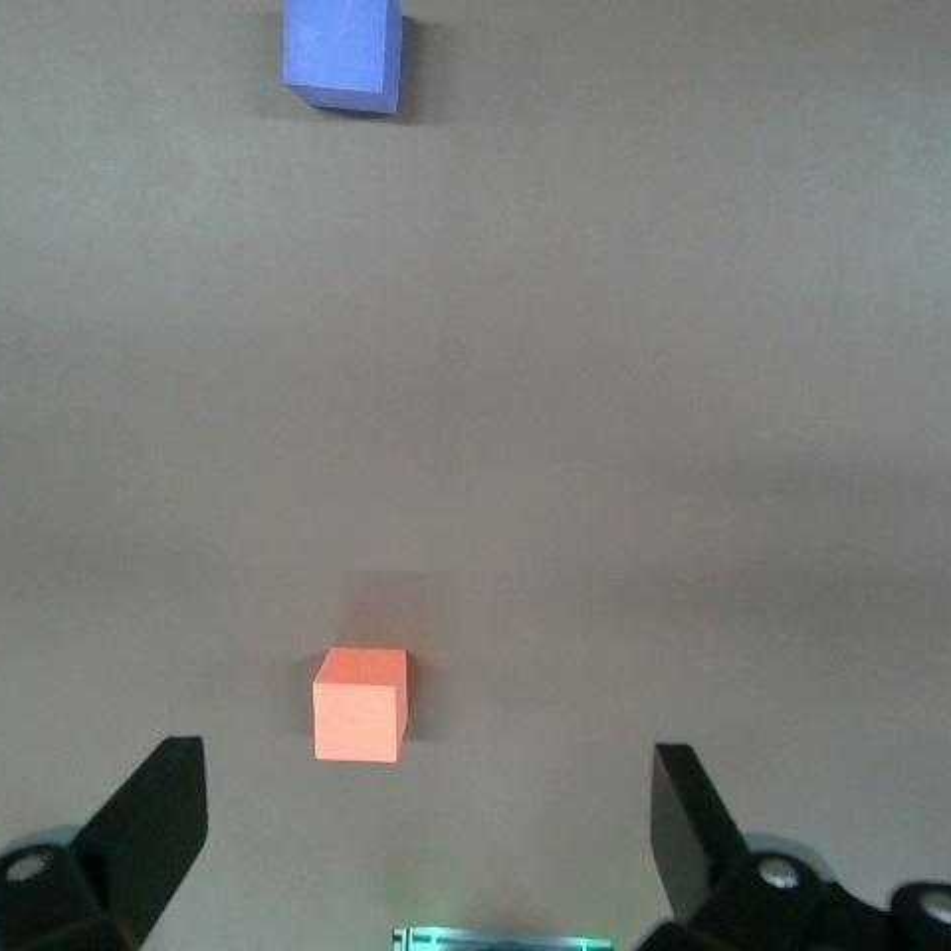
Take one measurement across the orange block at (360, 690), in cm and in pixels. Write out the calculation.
True size ≈ 8.2 cm
Edges: (360, 648), (360, 759)
Size in pixels = 759 − 648 = 111 px
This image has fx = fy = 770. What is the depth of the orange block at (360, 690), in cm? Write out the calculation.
Distance from the camera = focal length × true size / size in pixels = 770 × 8.2 / 111 = 56.9 cm
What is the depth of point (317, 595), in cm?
59.5
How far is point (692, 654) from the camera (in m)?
0.601
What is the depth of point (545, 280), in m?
0.529
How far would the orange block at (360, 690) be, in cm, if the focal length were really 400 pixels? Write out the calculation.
Distance from the camera = focal length × true size / size in pixels = 400 × 8.2 / 111 = 29.5 cm
